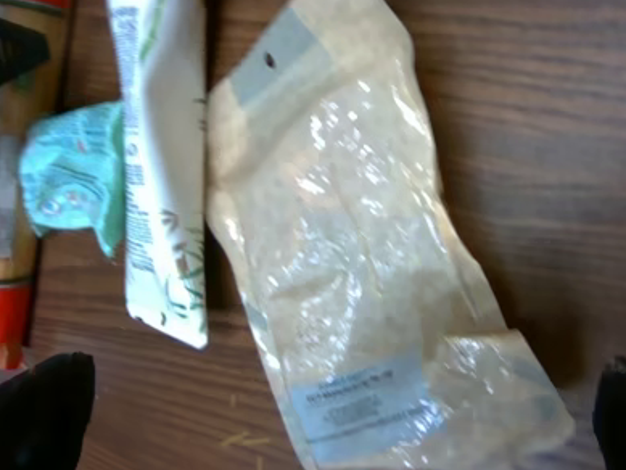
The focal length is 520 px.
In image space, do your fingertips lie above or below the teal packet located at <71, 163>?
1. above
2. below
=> 2
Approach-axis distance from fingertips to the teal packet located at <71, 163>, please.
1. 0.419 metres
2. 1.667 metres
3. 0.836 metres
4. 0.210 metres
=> 4
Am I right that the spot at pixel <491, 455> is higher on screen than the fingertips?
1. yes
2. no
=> 2
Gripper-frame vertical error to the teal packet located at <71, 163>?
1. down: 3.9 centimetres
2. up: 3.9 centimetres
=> 1
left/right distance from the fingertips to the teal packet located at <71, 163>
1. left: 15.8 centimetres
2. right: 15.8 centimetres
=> 1
